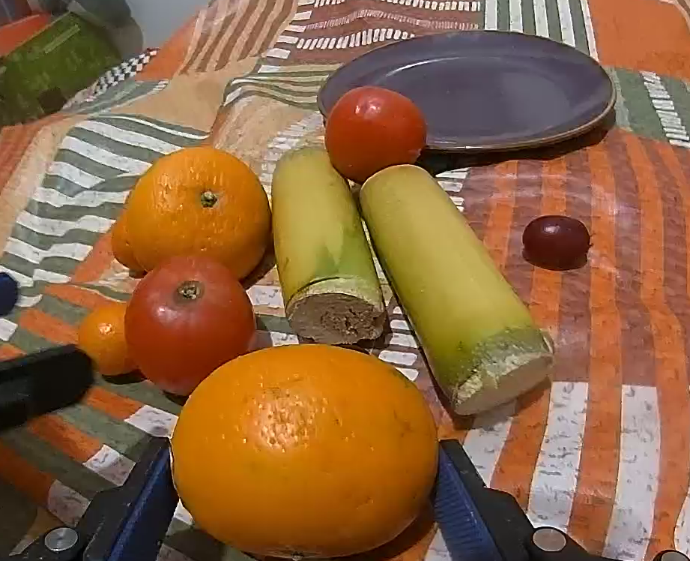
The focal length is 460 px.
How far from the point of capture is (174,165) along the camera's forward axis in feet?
0.62

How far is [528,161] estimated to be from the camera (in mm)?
210

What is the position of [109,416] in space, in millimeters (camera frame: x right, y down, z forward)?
(-89, 50, 154)

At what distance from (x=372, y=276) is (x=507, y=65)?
0.765 ft

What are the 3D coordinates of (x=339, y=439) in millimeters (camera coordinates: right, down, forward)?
(-1, 30, 84)

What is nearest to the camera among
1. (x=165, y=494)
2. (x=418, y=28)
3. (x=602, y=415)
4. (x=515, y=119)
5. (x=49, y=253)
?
(x=165, y=494)

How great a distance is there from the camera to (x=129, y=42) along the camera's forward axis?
4.580 ft

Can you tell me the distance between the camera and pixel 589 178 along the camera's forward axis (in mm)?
195

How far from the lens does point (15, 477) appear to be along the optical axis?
5.06 inches

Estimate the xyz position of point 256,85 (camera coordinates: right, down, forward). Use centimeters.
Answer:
(-6.7, -15.7, 34.4)

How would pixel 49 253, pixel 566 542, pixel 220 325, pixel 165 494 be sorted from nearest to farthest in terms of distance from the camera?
pixel 566 542
pixel 165 494
pixel 220 325
pixel 49 253

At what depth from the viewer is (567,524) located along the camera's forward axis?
97 mm

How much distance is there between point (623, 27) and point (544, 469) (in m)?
0.41

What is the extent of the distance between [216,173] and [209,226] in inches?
0.99

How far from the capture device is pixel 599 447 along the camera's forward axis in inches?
4.37

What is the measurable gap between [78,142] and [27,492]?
299mm

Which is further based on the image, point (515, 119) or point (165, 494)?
point (515, 119)

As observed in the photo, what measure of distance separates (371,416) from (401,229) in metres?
0.09

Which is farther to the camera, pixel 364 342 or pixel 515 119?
pixel 515 119

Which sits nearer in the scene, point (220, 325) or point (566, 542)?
point (566, 542)

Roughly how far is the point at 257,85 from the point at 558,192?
0.832ft

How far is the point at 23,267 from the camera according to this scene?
27.7 centimetres

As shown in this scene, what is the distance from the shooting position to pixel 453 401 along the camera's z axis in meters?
0.13
